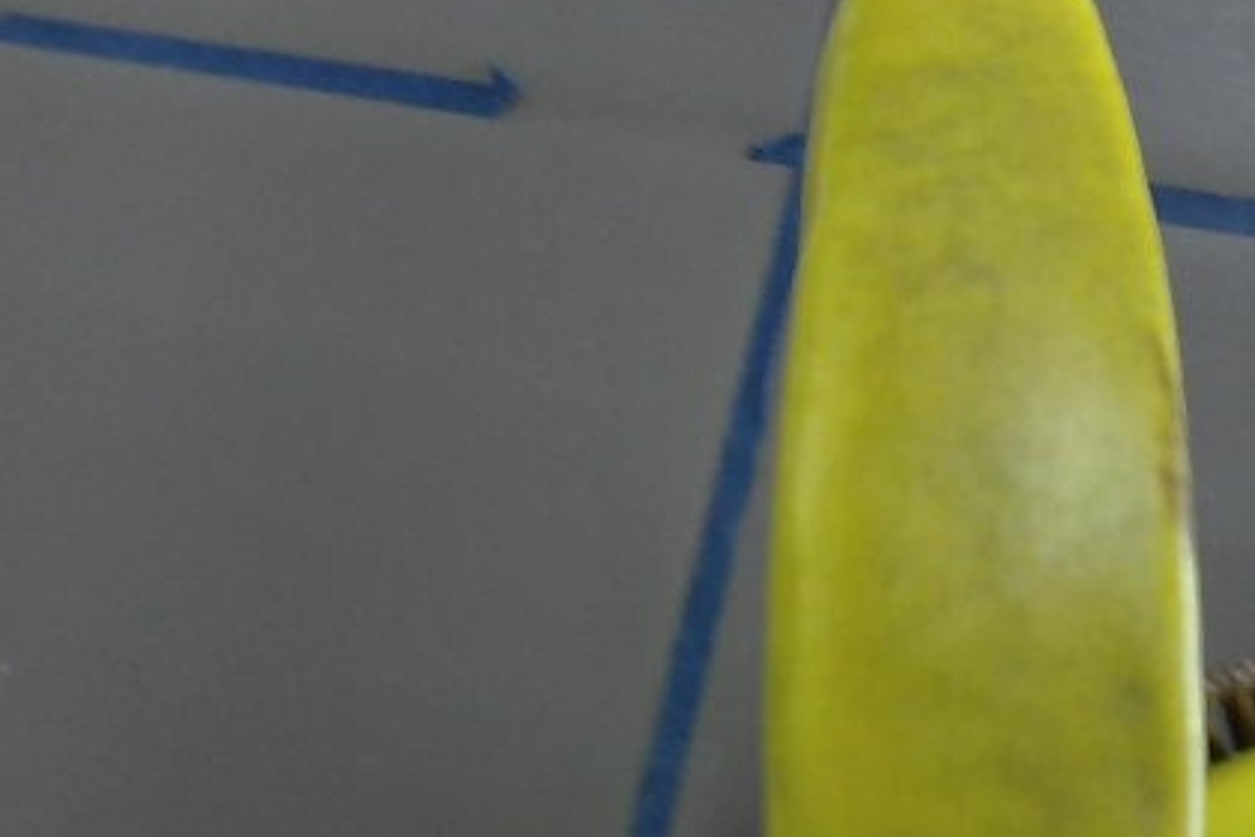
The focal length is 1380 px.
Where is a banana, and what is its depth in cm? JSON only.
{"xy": [981, 608], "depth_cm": 10.7}
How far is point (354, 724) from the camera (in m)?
0.351
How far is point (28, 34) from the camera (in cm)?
42.0
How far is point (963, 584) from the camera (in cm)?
10.8
